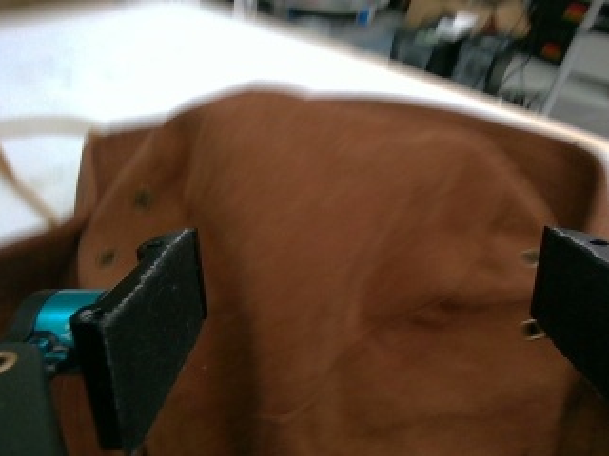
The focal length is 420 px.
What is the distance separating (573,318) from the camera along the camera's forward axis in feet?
0.278

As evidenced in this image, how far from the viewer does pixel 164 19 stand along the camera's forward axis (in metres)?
0.500

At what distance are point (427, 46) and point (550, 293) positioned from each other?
5.200 ft

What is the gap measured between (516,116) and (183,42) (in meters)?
0.362

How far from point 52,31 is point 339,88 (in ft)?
1.003

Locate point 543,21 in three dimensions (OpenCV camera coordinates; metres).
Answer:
(1.413, -1.223, 2.356)

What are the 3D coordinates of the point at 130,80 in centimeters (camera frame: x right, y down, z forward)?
(-15.6, -13.3, 37.9)

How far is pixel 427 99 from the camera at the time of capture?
0.416 metres

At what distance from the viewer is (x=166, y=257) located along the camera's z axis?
0.268ft

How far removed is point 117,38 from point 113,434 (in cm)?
47.5

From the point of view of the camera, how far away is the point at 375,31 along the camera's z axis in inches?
102.34

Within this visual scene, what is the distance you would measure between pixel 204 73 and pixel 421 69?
1.321m

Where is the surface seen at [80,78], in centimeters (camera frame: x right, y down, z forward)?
(-19.7, -13.2, 37.3)

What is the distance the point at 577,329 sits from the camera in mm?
83

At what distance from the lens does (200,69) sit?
412 mm

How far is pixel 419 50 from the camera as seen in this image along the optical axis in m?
1.492

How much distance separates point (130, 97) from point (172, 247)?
0.322 meters

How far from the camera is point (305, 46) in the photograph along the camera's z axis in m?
0.486
